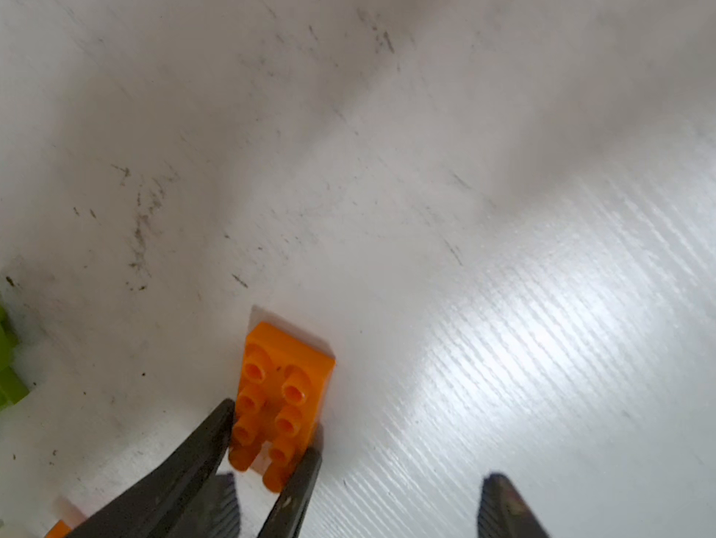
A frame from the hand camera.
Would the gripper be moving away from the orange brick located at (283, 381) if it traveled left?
No
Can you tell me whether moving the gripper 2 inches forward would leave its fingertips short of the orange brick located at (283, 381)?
Yes
